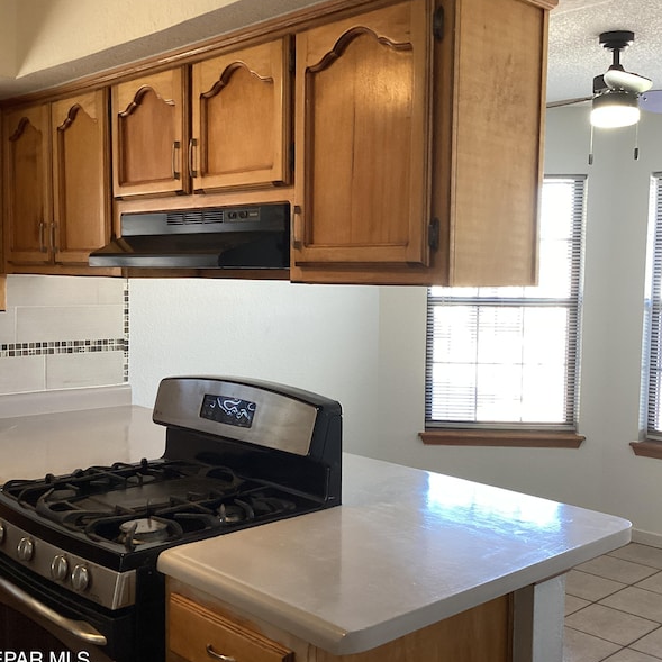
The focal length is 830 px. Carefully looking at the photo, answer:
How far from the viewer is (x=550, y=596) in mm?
1784

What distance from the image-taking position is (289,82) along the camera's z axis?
2.05 meters

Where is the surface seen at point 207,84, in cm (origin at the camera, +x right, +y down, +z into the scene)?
(-34, -67, 228)

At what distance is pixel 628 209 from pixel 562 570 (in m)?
3.21

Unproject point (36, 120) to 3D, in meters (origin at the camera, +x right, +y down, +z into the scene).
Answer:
(-1.03, -0.74, 2.92)

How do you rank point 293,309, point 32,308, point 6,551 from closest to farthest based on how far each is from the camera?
point 6,551
point 32,308
point 293,309

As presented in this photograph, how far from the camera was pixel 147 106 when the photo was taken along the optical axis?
8.23 ft

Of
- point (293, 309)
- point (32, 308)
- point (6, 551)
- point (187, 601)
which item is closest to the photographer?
point (187, 601)

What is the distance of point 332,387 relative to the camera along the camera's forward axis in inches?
175

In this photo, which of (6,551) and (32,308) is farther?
(32,308)

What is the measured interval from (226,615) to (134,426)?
1561 millimetres

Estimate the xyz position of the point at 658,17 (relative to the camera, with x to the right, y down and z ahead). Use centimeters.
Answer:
(94, -90, 238)

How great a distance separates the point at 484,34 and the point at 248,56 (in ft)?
2.19

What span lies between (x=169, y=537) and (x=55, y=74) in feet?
5.47

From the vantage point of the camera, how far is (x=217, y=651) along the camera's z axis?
1.59 metres

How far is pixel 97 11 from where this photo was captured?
2.41 metres

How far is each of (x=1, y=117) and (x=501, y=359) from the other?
287 centimetres

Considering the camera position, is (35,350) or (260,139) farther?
(35,350)

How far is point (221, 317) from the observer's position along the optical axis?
12.5ft

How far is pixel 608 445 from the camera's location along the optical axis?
4.61m

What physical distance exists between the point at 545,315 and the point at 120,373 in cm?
244

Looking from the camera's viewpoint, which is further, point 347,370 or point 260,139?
point 347,370

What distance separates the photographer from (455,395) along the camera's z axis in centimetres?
474
